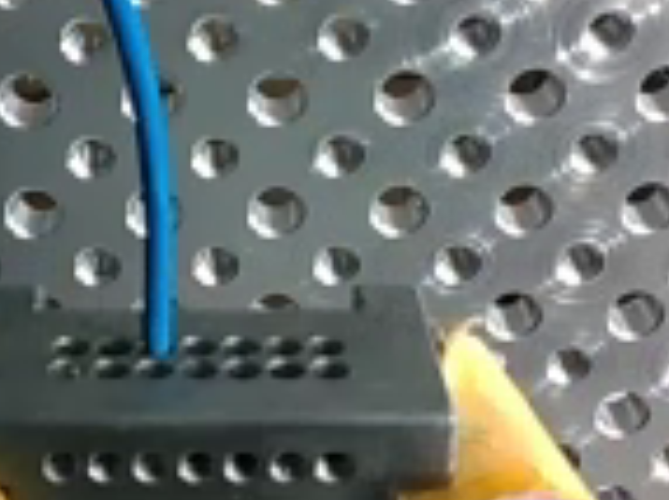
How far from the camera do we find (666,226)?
0.24 meters

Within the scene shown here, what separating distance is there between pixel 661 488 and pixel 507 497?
157 millimetres

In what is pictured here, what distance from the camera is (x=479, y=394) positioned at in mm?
128

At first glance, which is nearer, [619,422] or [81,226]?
[81,226]

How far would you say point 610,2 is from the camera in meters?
0.22

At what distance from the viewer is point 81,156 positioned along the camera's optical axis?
227mm

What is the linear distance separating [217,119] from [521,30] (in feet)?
0.16

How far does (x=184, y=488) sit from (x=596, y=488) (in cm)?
16.1

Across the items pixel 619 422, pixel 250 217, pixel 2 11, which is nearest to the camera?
pixel 2 11

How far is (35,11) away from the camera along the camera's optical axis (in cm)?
21.2

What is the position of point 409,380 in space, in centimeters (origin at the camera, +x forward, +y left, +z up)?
(12.0, -0.6, -1.1)

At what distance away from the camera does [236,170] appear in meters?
0.23

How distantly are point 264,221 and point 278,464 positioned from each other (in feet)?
0.40

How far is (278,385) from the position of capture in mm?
118

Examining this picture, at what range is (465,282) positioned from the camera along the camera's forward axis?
0.790ft

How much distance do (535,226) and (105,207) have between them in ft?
0.23

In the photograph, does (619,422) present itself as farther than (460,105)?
Yes

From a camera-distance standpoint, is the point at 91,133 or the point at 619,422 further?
the point at 619,422

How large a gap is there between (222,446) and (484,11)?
0.12m

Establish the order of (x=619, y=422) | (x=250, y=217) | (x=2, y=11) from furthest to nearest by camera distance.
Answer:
(x=619, y=422) → (x=250, y=217) → (x=2, y=11)

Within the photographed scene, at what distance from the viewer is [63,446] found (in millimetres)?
114

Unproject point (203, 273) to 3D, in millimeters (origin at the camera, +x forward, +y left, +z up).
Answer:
(238, 22, -4)

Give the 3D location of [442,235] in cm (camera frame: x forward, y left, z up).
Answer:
(23.6, -1.8, 0.2)
